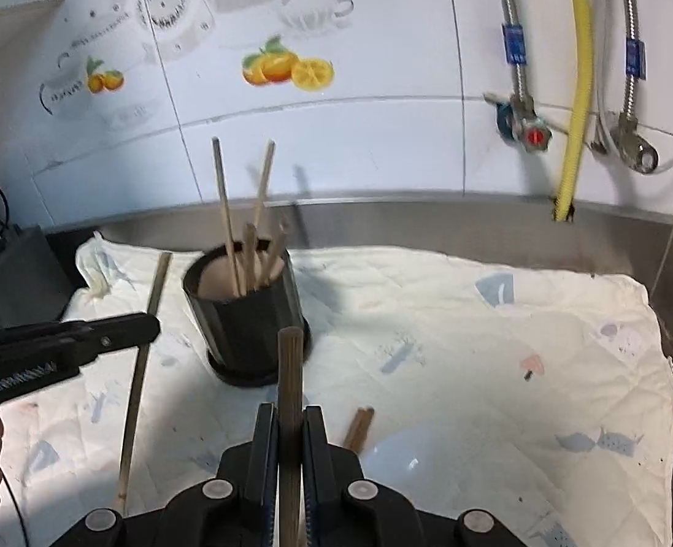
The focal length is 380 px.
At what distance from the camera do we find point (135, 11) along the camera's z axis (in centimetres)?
32.5

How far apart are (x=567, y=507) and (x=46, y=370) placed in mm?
355

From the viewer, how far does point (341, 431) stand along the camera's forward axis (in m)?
0.306

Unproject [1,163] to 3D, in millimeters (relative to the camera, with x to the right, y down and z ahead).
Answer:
(-604, -232, 470)

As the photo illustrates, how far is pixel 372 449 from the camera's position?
28.8cm

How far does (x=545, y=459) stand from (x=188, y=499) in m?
0.301

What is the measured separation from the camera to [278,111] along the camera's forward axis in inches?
15.55

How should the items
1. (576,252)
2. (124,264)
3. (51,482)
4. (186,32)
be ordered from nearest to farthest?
(51,482) → (186,32) → (576,252) → (124,264)

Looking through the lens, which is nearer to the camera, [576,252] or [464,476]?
[464,476]

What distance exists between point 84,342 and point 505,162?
423 mm

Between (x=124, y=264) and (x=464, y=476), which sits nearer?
(x=464, y=476)

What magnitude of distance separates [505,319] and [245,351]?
0.277 metres

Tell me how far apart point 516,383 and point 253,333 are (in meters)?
0.253

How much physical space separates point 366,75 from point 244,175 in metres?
0.194

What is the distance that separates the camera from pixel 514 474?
248mm

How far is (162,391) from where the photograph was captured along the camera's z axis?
1.170ft

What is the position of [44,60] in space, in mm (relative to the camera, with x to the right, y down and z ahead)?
(-400, -331, 357)

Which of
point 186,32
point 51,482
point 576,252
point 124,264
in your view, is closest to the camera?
point 51,482

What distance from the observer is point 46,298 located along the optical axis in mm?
454

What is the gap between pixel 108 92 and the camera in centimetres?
39.3

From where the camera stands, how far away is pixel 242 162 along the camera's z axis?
0.440 metres

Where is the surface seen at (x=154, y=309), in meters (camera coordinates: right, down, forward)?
(-0.122, 0.023, 0.231)

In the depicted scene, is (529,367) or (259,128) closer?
(529,367)
